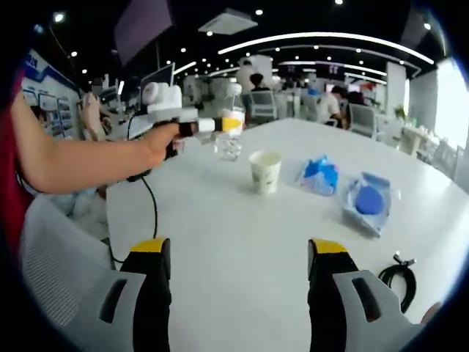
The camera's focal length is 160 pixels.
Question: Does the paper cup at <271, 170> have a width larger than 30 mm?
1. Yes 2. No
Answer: 1.

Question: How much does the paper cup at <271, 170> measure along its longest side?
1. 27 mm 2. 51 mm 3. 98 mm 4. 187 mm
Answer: 3.

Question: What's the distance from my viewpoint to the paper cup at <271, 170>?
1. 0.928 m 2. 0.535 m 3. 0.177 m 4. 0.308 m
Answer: 4.

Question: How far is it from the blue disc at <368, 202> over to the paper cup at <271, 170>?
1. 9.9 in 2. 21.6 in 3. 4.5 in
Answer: 1.

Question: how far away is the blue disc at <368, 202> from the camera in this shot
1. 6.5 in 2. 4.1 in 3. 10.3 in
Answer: 3.

